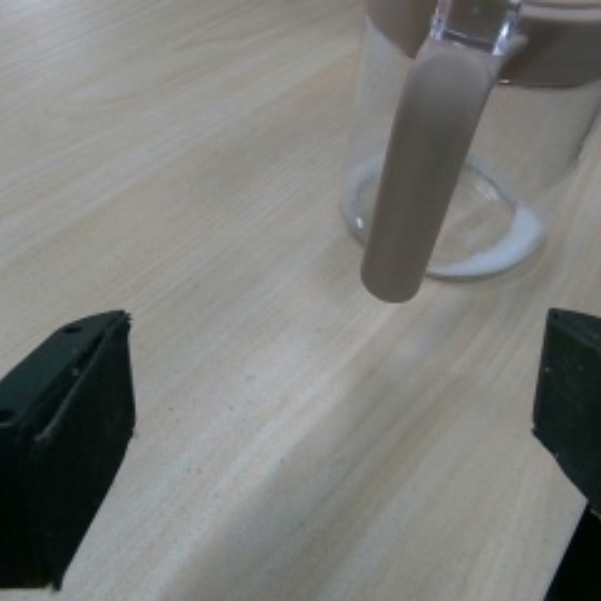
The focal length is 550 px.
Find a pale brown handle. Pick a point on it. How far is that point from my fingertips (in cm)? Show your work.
Where the fingertips would meet: pixel (339, 336), depth ~ 11.4 cm
Pale brown handle: pixel (454, 68), depth ~ 11.4 cm
Forward = object depth - fingertip depth = 11.4 - 11.4 = 0.0 cm
Right of the fingertips ~ 2.4 cm
Down from the fingertips ~ -5.7 cm
Straight-line distance = sqrt(forward**2 + right**2 + down**2) = sqrt(0.0**2 + 2.4**2 + (-5.7)**2) = 6.2 cm
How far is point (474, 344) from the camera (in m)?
0.179
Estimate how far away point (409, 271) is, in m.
0.148
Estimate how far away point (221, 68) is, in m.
0.281
